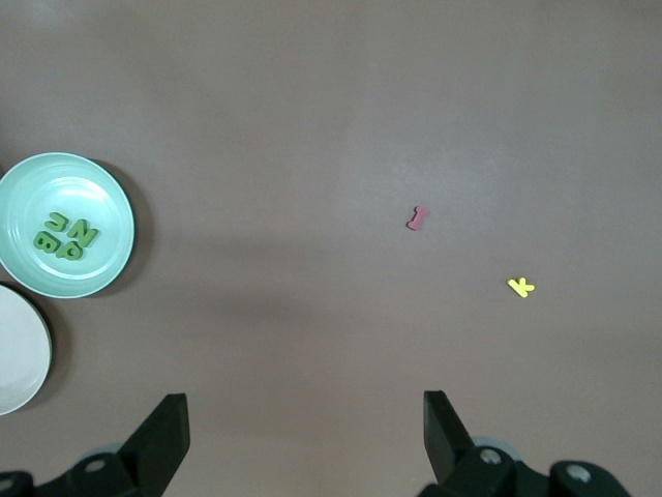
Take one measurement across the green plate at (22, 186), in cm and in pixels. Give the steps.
True size ≈ 19.6 cm
Edge pixels: (67, 154), (67, 297)
Apparent size = 297 - 154 = 143 px
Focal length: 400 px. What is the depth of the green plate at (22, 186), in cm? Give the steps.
Distance from the camera = focal length · true size / apparent size = 400 · 19.6 / 143 = 54.8 cm
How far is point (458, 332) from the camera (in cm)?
57.6
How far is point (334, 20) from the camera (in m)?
0.536
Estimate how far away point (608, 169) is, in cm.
55.1
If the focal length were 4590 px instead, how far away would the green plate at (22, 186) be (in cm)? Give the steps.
Distance from the camera = focal length · true size / apparent size = 4590 · 19.6 / 143 = 629.1 cm
